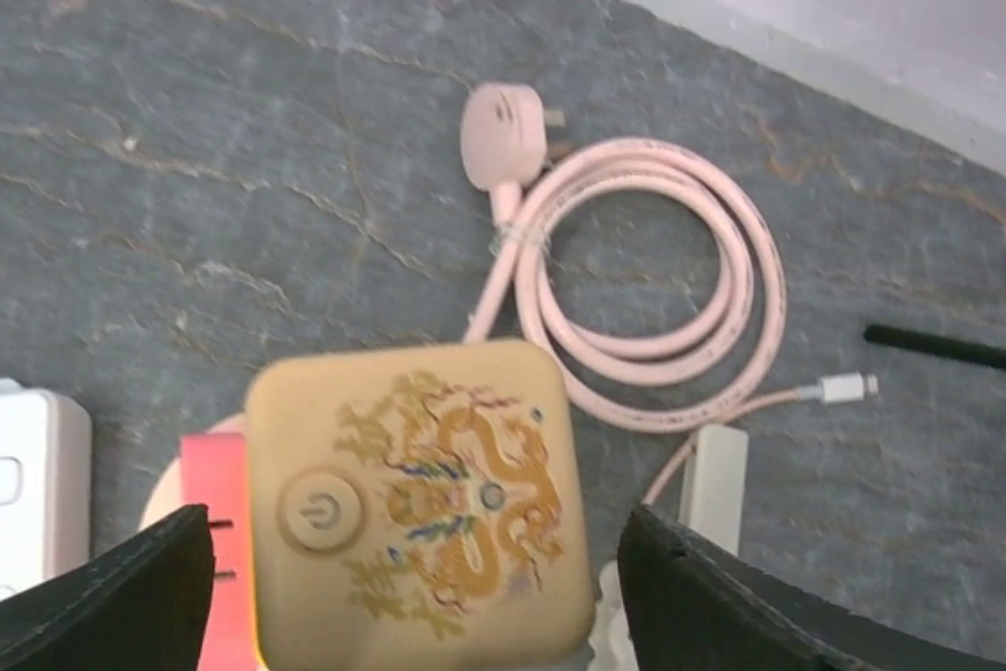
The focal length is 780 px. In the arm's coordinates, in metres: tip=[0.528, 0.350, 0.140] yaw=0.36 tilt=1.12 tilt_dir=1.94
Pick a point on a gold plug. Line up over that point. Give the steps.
Gold plug: at (419, 512)
Where the gripper would land: (415, 518)
Gap right in the picture ~ 0.002 m
Gap up in the picture ~ -0.002 m
Picture right, in the arm's axes = (cos(yaw), sin(yaw)) = (cos(0.36), sin(0.36)) = (0.936, 0.352)
Picture up, in the arm's axes = (-sin(yaw), cos(yaw)) = (-0.352, 0.936)
Move = gap right * picture right + gap up * picture up = 0.002 * (0.936, 0.352) + (-0.002) * (-0.352, 0.936) = (0.003, -0.001) m
Target = tip + move = (0.528, 0.350) + (0.003, -0.001) = (0.531, 0.349) m
Distance to move = sqrt(0.003**2 + (-0.001)**2) = 0.003 m
Lined up before the move (within 0.02 m)? 0.003 < 0.02, so yes
